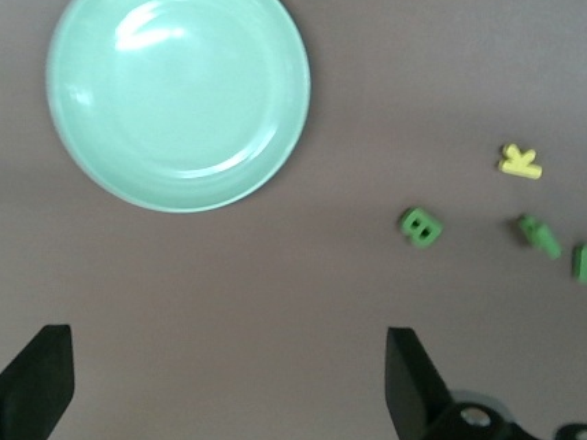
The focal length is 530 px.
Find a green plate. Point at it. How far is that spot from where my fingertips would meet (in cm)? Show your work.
Where the fingertips would meet: at (228, 356), depth: about 16.4 cm
Green plate: at (180, 70), depth: about 42.6 cm
Ahead = object depth - fingertip depth = 42.6 - 16.4 = 26.2 cm
Right of the fingertips: about -5.5 cm
Down from the fingertips: about -13.0 cm
Distance = sqrt(ahead^2 + right^2 + down^2) = sqrt(26.2^2 + (-5.5)^2 + (-13.0)^2) = 29.8 cm
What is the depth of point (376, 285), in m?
0.47
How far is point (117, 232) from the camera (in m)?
0.46
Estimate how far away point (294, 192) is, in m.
0.45
